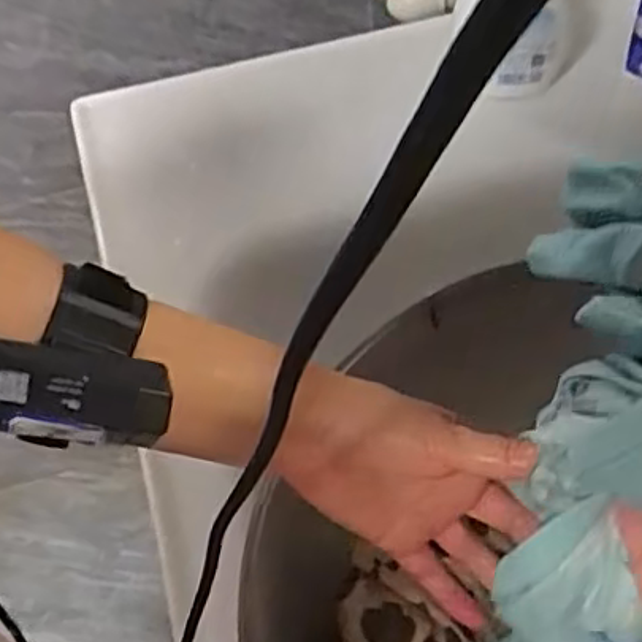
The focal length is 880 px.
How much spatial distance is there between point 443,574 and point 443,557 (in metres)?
0.010

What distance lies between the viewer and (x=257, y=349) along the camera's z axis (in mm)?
391

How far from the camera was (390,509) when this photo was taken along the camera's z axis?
41.4cm

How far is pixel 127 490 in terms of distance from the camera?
57.16 inches

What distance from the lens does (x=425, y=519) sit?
1.379ft

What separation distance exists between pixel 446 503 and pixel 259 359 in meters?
0.116

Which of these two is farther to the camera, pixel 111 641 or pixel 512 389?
pixel 111 641

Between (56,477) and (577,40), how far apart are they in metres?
1.060

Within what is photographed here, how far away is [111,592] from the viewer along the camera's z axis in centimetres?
134.4

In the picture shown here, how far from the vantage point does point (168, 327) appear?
0.375m

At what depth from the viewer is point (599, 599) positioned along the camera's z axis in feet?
1.014

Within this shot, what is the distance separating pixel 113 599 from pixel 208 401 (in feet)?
3.520

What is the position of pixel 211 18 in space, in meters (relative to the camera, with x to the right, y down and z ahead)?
(-0.108, -0.296, 0.898)

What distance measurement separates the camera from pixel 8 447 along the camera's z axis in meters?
1.444

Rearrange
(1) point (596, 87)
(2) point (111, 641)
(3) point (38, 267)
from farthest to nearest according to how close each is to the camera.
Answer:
(2) point (111, 641) → (1) point (596, 87) → (3) point (38, 267)

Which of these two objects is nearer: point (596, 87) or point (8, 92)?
point (596, 87)

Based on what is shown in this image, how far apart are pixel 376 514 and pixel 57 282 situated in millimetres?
179

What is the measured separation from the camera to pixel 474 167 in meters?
0.724

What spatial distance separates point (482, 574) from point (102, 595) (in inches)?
40.90

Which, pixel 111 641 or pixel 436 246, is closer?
pixel 436 246

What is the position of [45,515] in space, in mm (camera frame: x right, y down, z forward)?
(-457, 324, 1439)

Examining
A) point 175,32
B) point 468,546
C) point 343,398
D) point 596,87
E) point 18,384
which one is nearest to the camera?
point 18,384

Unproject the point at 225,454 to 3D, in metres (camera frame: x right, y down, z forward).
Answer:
(-0.042, 0.059, 0.389)
